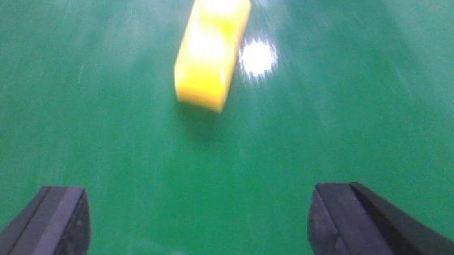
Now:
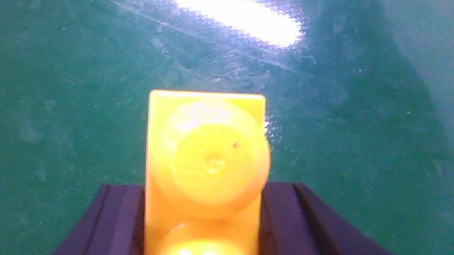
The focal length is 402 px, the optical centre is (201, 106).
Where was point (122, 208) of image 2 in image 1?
on the gripper
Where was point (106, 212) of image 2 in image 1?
on the gripper
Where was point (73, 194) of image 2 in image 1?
[3, 188]
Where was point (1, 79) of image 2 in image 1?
out of view
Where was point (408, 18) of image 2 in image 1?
out of view
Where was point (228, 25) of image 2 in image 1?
out of view
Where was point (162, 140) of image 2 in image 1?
moved
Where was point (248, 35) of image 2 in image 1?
out of view
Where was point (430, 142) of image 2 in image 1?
[405, 45]
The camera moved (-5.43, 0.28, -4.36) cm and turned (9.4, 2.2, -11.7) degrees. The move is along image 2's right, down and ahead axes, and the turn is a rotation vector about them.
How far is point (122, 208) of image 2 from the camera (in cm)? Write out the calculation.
Match in image 1: it moves with the camera, so can't triangulate
Depth by eye ~ 10.0 cm
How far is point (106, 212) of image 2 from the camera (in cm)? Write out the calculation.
Match in image 1: it moves with the camera, so can't triangulate
Depth by eye ~ 9.8 cm
